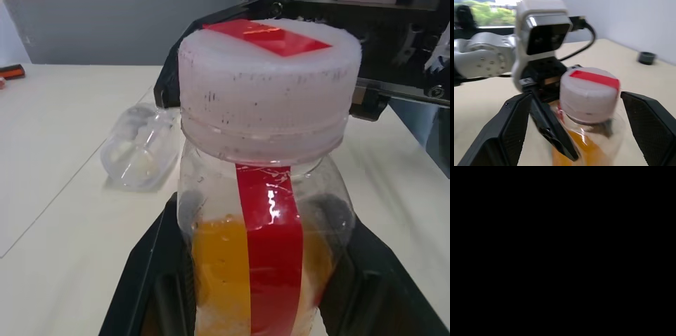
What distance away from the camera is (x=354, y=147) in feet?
1.064

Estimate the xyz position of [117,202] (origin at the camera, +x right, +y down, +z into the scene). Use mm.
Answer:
(-104, 32, 260)

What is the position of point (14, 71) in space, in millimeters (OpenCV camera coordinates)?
(-450, -207, 573)

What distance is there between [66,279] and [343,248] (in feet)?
0.674

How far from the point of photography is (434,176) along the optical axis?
11.07 inches

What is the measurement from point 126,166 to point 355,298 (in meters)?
0.271

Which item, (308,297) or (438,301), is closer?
(308,297)

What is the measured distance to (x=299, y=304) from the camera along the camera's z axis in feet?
0.210

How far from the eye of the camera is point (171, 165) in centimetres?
30.3

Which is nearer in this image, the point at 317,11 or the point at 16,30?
the point at 317,11

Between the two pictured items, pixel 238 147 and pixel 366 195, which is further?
pixel 366 195

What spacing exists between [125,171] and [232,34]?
0.830 ft

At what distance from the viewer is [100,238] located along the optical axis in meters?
0.226

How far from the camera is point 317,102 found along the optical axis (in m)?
0.055

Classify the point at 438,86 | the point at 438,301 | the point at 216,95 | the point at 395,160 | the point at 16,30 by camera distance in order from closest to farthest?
1. the point at 216,95
2. the point at 438,86
3. the point at 438,301
4. the point at 395,160
5. the point at 16,30

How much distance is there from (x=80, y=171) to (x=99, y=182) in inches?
1.40

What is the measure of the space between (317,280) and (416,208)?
238mm

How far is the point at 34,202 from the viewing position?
264mm

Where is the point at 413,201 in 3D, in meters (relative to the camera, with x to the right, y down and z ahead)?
(0.174, 0.030, 0.254)

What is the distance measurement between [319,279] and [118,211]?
0.223 meters

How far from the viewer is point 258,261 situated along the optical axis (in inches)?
2.28

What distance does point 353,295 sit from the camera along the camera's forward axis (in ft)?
0.198

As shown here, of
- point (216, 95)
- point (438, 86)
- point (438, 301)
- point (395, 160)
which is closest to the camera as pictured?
point (216, 95)
